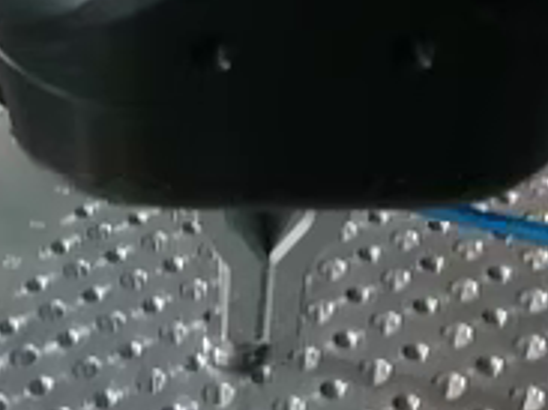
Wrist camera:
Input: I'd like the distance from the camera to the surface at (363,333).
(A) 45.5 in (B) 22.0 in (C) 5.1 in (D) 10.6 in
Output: (D)
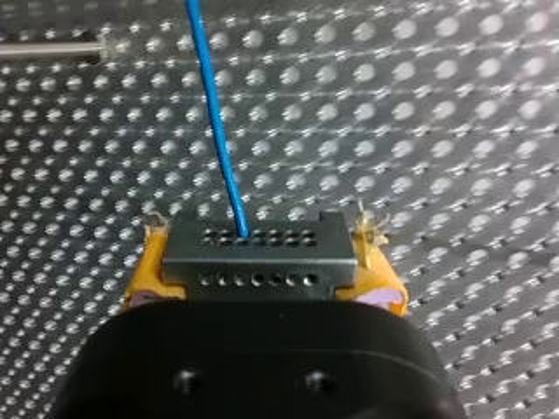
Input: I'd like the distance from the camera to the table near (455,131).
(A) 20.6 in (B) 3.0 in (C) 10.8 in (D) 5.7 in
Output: (C)
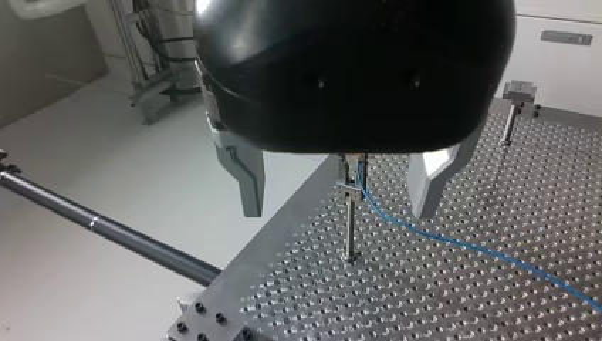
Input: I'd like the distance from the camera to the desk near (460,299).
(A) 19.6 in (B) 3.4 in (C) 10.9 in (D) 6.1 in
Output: (A)
